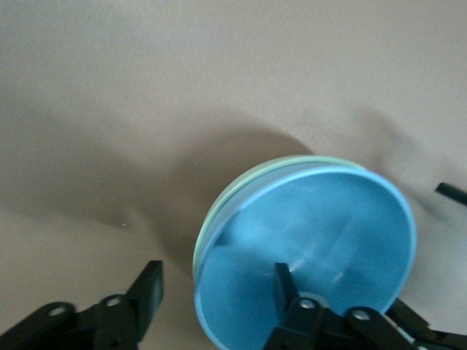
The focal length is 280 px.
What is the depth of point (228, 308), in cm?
17.7
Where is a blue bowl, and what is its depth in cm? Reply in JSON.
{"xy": [331, 220], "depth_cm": 19.4}
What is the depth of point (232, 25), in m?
0.18
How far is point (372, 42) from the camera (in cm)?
19.1
